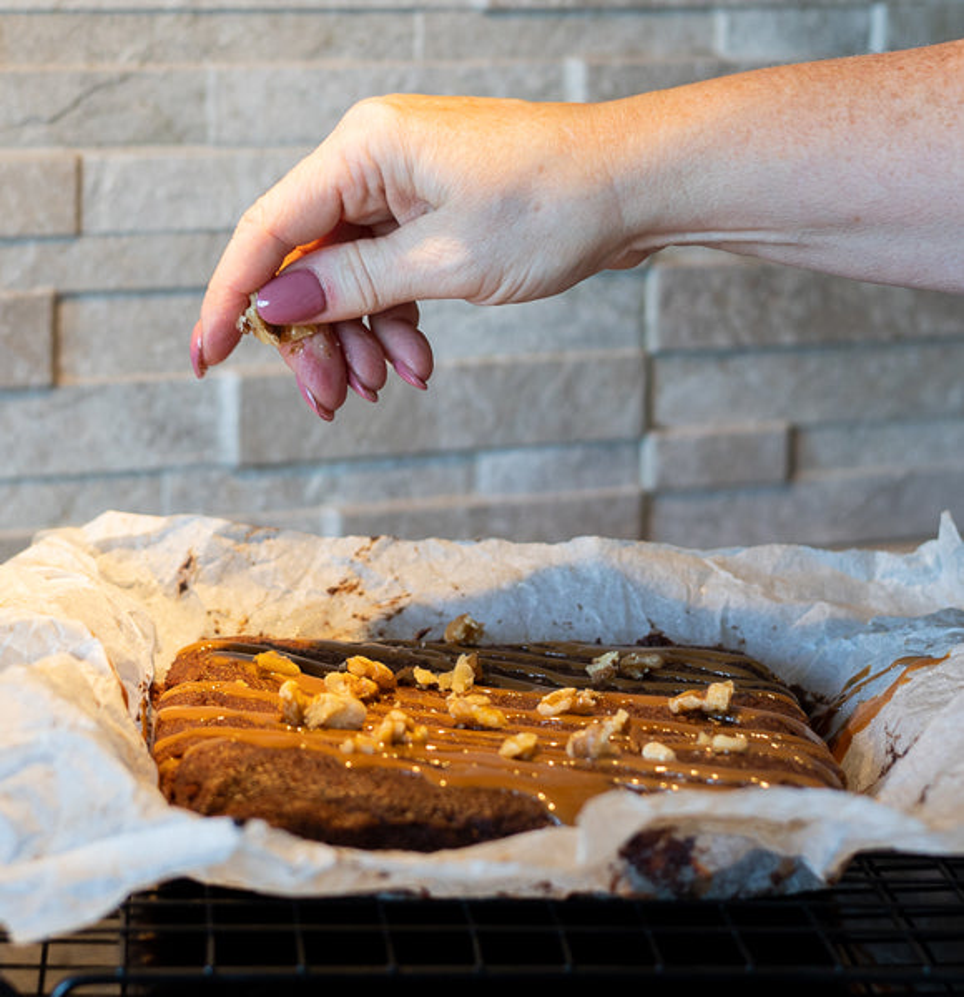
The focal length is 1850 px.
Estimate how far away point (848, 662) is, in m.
0.75
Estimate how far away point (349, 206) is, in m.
0.70
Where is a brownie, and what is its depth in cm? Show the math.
Position in the image: (466, 731)
Endpoints: (152, 741), (810, 731)
Apparent size = √((810 - 152)² + (741 - 731)²) = 658 px
Real size ≈ 23.0 cm
Depth = focal length · real size / apparent size = 1850 · 23.0 / 658 = 64.7 cm
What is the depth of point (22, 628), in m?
0.66
